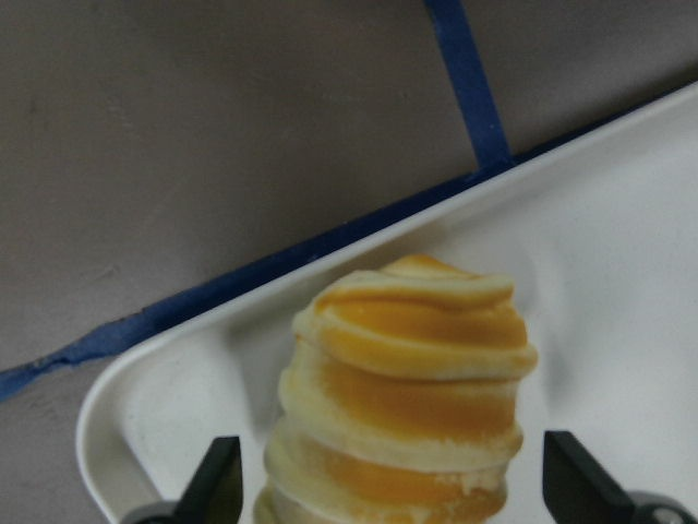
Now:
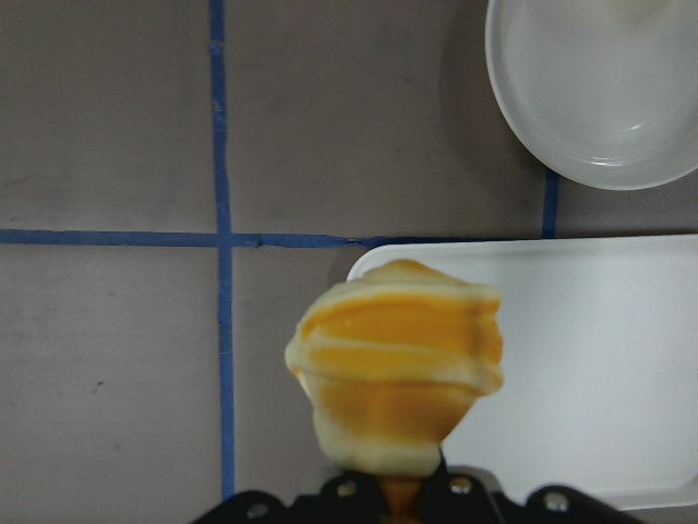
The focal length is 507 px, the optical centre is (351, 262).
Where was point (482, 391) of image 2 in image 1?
moved
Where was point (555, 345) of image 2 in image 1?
[610, 382]
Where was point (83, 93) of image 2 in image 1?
out of view
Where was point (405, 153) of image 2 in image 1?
[59, 109]
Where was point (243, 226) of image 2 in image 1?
out of view
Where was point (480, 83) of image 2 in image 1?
out of view
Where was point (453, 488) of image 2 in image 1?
on the gripper
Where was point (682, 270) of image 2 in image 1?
out of view
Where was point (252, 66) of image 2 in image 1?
out of view
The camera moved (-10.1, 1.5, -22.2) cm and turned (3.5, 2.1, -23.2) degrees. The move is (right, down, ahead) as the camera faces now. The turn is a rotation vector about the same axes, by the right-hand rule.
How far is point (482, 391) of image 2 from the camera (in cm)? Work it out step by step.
Same point in image 1: it moved, so can't triangulate
Depth: about 13.3 cm
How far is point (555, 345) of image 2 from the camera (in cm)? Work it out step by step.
Same point in image 1: (610, 382)
Lens distortion: small
Corrected for the turn = (610, 382) rotated by (-3.5, -2.1, 23.2) degrees = (519, 502)
Disparity in y = 502 - 345 = 157 px
Pixels from centre = 502 - 262 = 240 px
Depth = (focal length * move down - pixels from centre * move ahead) / disparity = (507 * 1.5 - 240 * (-22.2)) / 157 = (760.5 - (-5328)) / 157 = 6088.5 / 157 = 38.8 cm
